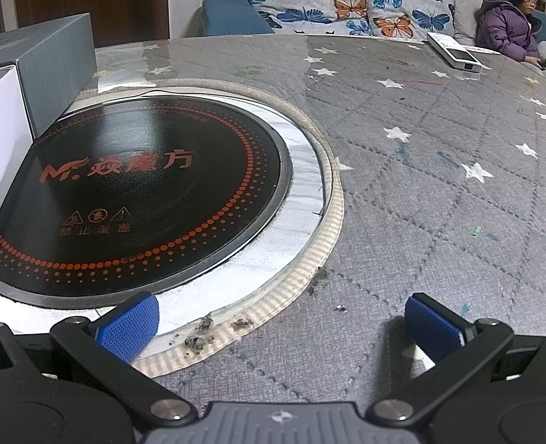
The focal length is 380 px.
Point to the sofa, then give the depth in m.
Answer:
(348,2), 1.545 m

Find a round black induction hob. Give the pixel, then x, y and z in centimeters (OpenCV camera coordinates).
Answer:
[139, 201], at (-7.7, -1.1, 20.7)

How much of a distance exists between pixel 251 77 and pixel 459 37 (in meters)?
1.90

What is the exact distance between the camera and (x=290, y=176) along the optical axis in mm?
228

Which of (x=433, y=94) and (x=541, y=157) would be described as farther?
(x=433, y=94)

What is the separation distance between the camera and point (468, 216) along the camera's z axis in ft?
0.65

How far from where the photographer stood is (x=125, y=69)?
37.7 cm

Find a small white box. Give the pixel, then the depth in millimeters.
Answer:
(455,50), 459 millimeters

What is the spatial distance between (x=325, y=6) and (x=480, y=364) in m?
1.80

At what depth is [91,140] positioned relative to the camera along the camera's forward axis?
0.852 ft

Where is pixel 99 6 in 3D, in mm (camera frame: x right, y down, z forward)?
(-966, -1177, 1684)

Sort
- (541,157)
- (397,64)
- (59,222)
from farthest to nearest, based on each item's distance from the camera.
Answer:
(397,64)
(541,157)
(59,222)

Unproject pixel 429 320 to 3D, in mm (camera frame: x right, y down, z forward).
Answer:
(48, 30, 106)

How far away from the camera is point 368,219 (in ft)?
0.64

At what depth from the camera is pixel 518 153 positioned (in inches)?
10.13

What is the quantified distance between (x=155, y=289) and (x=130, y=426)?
113 millimetres

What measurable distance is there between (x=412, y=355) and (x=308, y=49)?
400mm

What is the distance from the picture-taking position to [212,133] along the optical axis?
26.8cm

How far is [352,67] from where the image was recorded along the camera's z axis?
0.39 m

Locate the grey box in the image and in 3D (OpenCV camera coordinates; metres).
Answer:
[42, 68], at (-0.191, -0.124, 0.250)

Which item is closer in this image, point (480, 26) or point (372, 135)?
point (372, 135)
